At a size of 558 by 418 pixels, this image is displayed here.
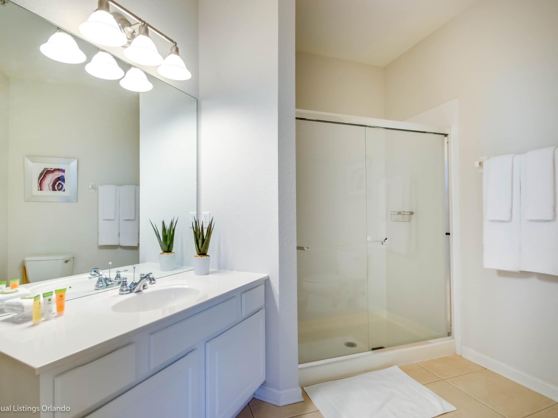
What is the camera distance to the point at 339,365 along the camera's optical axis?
1.88 m

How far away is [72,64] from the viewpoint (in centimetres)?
124

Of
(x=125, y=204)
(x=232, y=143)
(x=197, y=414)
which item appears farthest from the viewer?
(x=232, y=143)

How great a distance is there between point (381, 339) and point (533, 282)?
1.04 m

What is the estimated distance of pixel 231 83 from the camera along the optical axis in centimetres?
182

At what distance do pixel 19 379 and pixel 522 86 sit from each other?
2.81 metres

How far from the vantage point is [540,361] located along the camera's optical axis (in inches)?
67.6

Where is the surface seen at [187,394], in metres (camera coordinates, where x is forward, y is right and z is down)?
(1.09, -0.36, 0.73)

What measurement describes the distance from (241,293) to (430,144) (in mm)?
1979

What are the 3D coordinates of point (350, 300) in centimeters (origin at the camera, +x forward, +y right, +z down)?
(204, 53, 68)

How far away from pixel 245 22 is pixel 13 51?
122 centimetres

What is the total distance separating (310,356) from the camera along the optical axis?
1881mm

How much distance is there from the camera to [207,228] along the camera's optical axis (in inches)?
71.1

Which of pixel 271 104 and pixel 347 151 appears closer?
pixel 271 104

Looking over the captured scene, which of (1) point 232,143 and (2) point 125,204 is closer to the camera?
(2) point 125,204

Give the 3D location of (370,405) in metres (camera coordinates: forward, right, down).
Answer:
(1.60, 0.53, 1.14)

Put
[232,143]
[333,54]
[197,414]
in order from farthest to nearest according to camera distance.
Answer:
1. [333,54]
2. [232,143]
3. [197,414]

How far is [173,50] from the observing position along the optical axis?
5.28ft

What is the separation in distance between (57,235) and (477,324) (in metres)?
2.73

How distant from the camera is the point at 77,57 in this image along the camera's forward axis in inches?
49.7

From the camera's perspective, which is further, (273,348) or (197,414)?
(273,348)

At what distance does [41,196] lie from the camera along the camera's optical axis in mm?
1128

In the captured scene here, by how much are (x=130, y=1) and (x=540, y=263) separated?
277 centimetres
